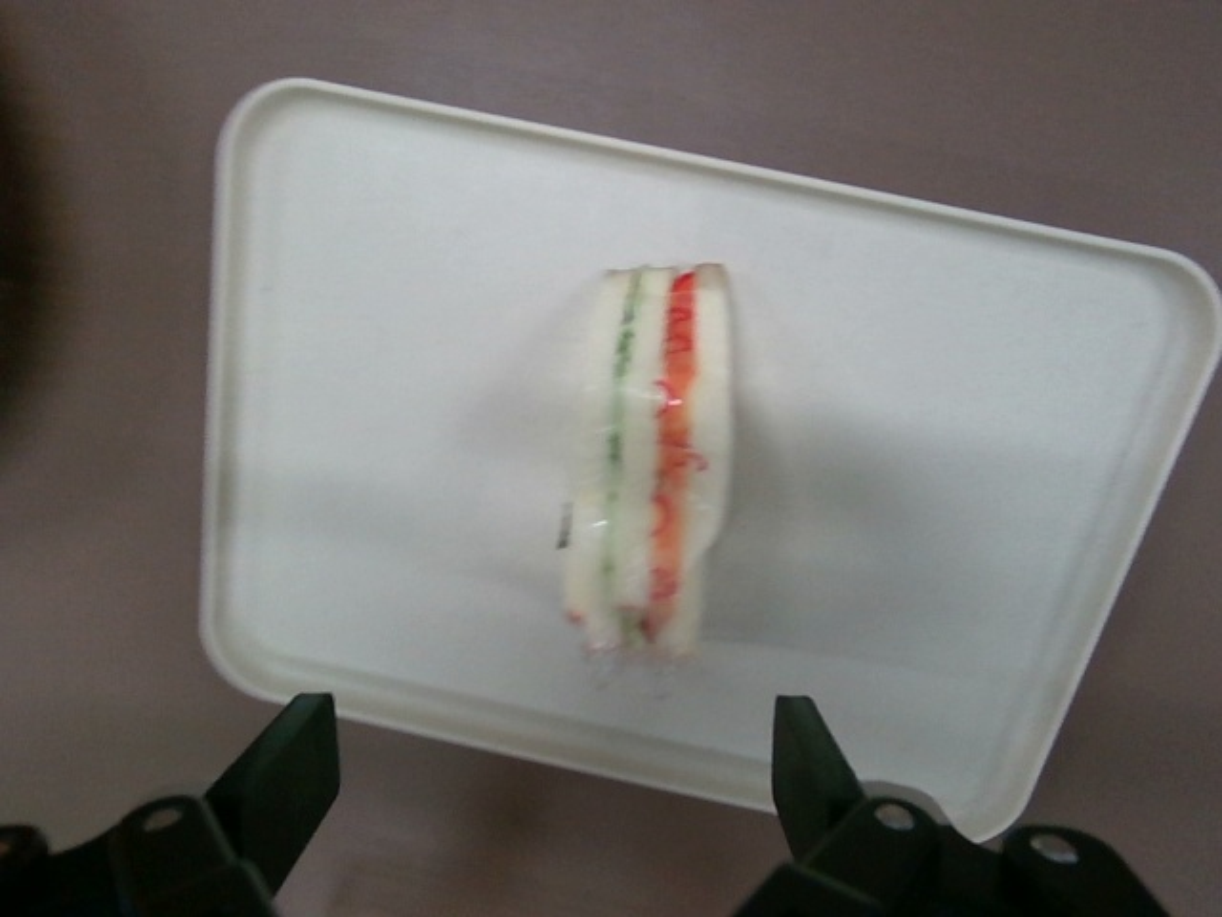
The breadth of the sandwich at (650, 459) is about 5.2 cm.
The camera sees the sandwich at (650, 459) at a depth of 24.0 cm.
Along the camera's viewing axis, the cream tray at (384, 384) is 30.8 cm out.
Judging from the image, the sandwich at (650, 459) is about 13.5 cm long.
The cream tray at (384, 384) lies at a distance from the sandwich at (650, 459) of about 13.1 cm.
